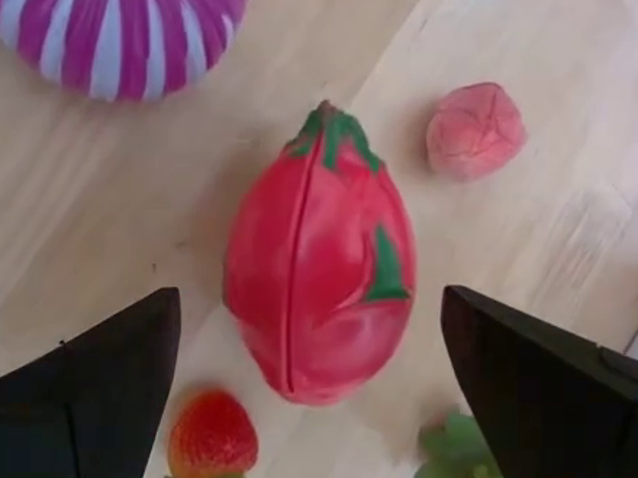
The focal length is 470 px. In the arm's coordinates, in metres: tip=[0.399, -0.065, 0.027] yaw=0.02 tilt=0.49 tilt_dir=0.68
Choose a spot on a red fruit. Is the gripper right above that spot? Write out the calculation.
Red fruit: pixel (212, 439)
Where the gripper would land: (309, 305)
Gap right in the picture ≈ -0.018 m
Gap up in the picture ≈ -0.038 m
Picture right, in the arm's axes = (cos(yaw), sin(yaw)) = (cos(0.02), sin(0.02)) = (1.000, 0.020)
Picture up, in the arm's axes = (-sin(yaw), cos(yaw)) = (-0.020, 1.000)
Move = gap right · picture right + gap up · picture up = -0.018 · (1.000, 0.020) + (-0.038) · (-0.020, 1.000) = (-0.017, -0.038) m
Target = tip + move = (0.399, -0.065) + (-0.017, -0.038) = (0.382, -0.103) m
Distance to move = √((-0.017)² + (-0.038)²) = 0.042 m
Lined up (within 0.02 m)? 0.042 ≥ 0.02, so no
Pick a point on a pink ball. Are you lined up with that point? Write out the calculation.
Pink ball: pixel (476, 133)
Where the gripper would land: (309, 305)
Gap right in the picture ≈ 0.062 m
Gap up in the picture ≈ 0.045 m
Picture right, in the arm's axes = (cos(yaw), sin(yaw)) = (cos(0.02), sin(0.02)) = (1.000, 0.020)
Picture up, in the arm's axes = (-sin(yaw), cos(yaw)) = (-0.020, 1.000)
Move = gap right · picture right + gap up · picture up = 0.062 · (1.000, 0.020) + 0.045 · (-0.020, 1.000) = (0.061, 0.046) m
Target = tip + move = (0.399, -0.065) + (0.061, 0.046) = (0.460, -0.019) m
Distance to move = √(0.061² + 0.046²) = 0.076 m
Lined up (within 0.02 m)? 0.076 ≥ 0.02, so no
